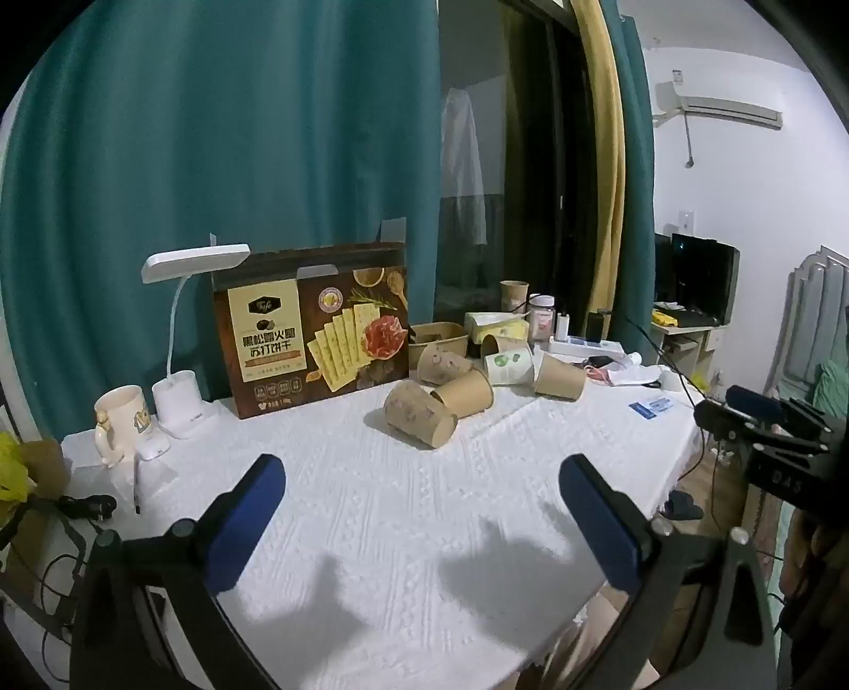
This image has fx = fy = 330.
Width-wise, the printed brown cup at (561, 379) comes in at 5.9 cm.
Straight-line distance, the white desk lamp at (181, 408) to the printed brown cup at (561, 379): 63.9 cm.
